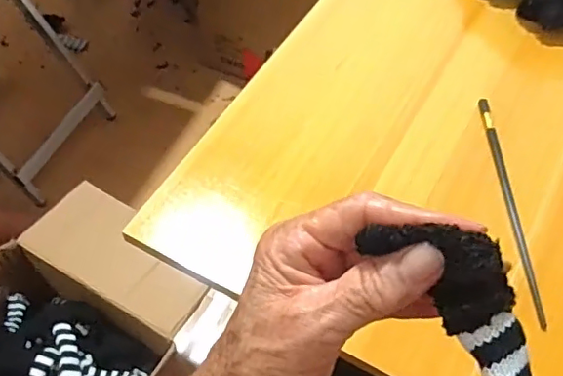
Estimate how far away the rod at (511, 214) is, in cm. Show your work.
Endpoints: (481, 99), (543, 331)
True size ≈ 20.5 cm
Size in pixels = √((543 − 481)² + (331 − 99)²) = 240 px
Focal length ≈ 560 px
Depth = focal length × true size / size in pixels = 560 × 20.5 / 240 = 47.8 cm
